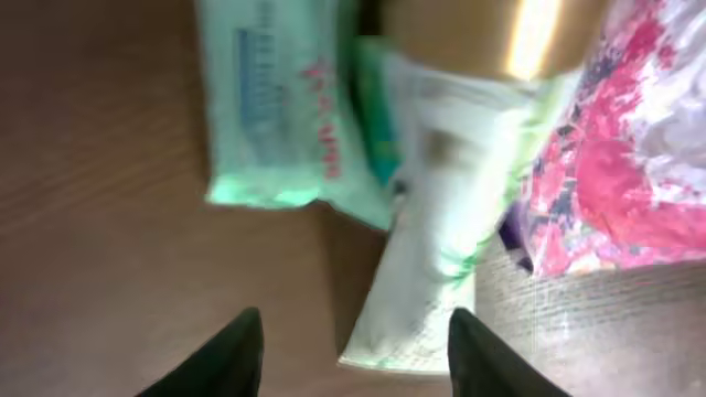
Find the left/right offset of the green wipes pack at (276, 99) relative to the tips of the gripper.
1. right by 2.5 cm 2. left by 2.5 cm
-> 2.
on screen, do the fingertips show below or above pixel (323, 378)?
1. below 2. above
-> 2.
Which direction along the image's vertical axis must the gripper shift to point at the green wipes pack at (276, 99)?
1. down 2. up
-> 2.
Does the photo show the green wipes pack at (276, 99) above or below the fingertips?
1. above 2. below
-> 1.
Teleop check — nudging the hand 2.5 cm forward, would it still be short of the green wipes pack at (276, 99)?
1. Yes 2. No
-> 1.
